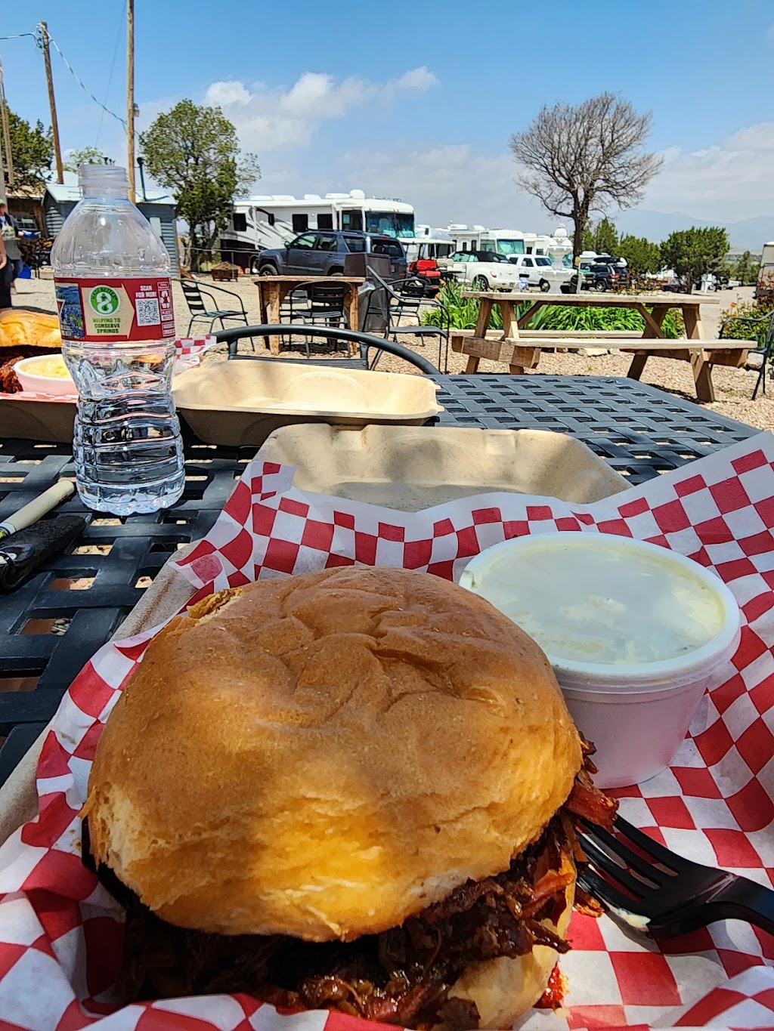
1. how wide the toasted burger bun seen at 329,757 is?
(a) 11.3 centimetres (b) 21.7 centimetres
(a)
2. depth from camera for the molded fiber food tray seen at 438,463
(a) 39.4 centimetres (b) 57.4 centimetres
(a)
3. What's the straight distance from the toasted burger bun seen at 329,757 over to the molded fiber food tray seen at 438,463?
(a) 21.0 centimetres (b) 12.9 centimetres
(a)
